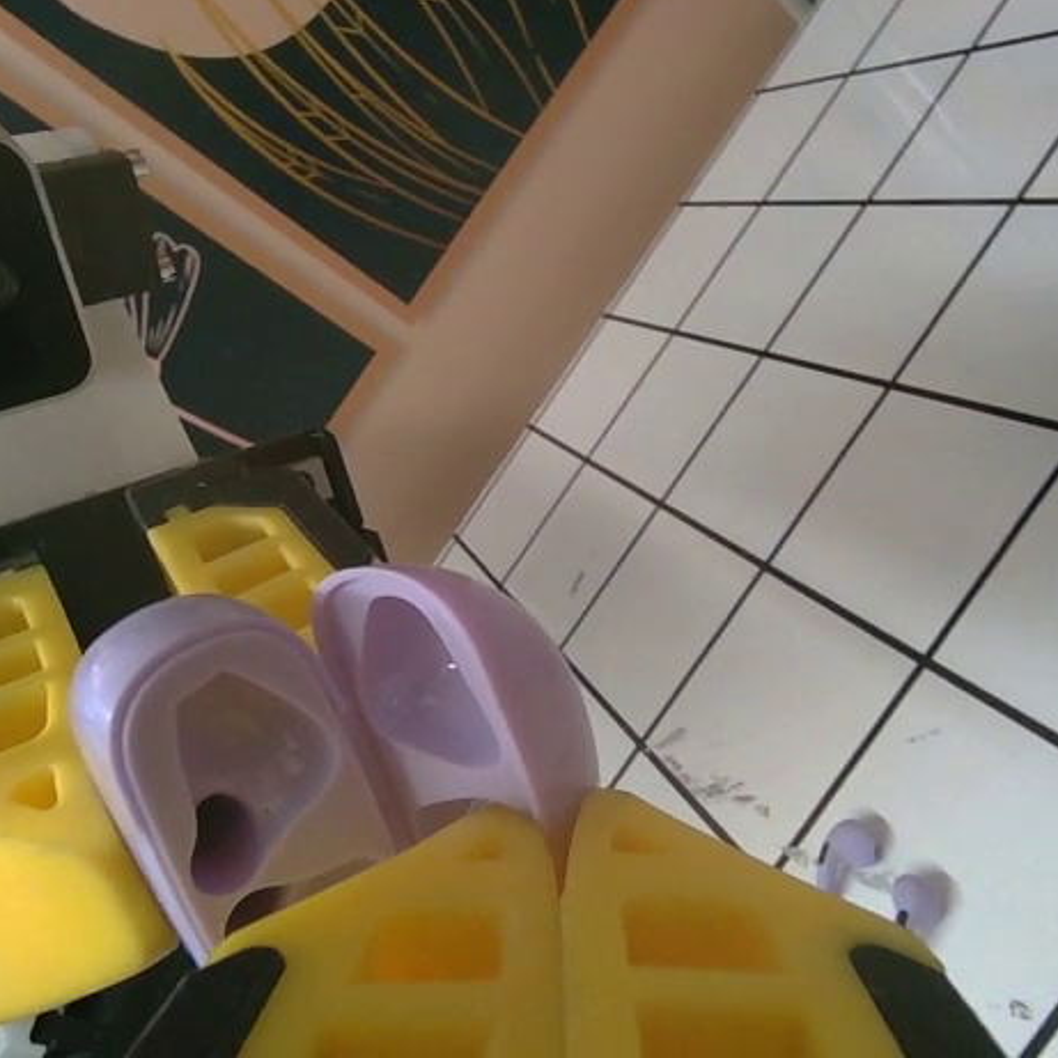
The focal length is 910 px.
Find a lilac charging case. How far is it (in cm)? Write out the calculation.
Position in the image: (265, 765)
Opposite edges: (107, 802), (571, 671)
Size in the image = √((571 − 107)² + (802 − 671)²) = 482 px
Physical size ≈ 4.6 cm
Distance = focal length × physical size / size in the image = 910 × 4.6 / 482 = 8.7 cm
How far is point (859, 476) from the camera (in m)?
0.399
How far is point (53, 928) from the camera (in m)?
0.091
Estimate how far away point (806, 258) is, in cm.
51.4
